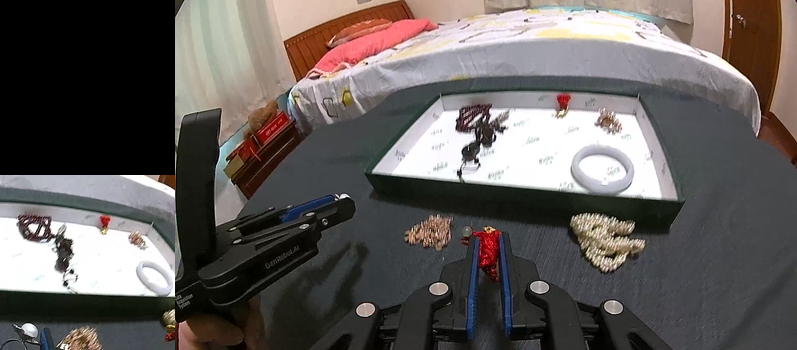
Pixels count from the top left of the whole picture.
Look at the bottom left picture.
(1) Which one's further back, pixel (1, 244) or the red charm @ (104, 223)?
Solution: red charm @ (104, 223)
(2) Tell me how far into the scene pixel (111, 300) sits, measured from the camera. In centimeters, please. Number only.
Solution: 21
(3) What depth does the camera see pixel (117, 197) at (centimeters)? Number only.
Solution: 59
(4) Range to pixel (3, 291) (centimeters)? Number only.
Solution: 16
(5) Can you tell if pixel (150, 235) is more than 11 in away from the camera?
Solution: yes
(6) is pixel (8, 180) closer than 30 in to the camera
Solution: yes
